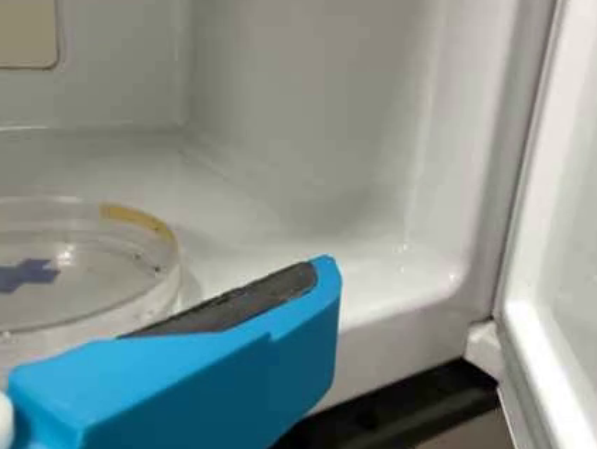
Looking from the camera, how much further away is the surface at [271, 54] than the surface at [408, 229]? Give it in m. About 0.062 m
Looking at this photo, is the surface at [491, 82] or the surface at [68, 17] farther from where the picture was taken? The surface at [68, 17]
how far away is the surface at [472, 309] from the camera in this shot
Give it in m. About 0.250 m
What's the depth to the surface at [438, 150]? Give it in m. About 0.243 m
